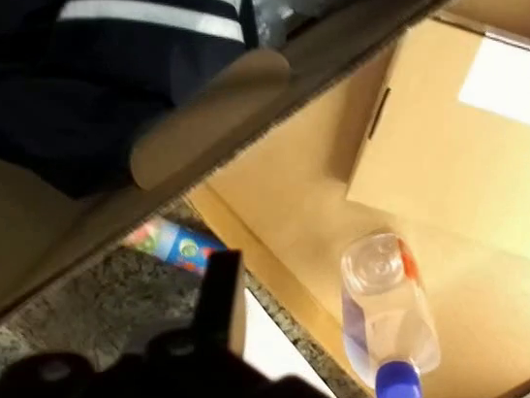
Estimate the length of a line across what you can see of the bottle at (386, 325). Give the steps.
Actual span ≈ 6.5 cm
Endpoints: (344, 338), (429, 312)
Apparent span = √((429 - 344)² + (338 - 312)²) = 89 px
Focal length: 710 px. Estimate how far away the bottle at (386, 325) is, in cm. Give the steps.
Distance = focal length · actual span / apparent span = 710 · 6.5 / 89 = 51.9 cm
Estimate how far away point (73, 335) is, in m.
0.62
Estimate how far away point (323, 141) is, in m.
0.58
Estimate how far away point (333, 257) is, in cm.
62.8
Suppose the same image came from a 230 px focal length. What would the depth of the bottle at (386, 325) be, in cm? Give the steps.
Distance = focal length · actual span / apparent span = 230 · 6.5 / 89 = 16.8 cm
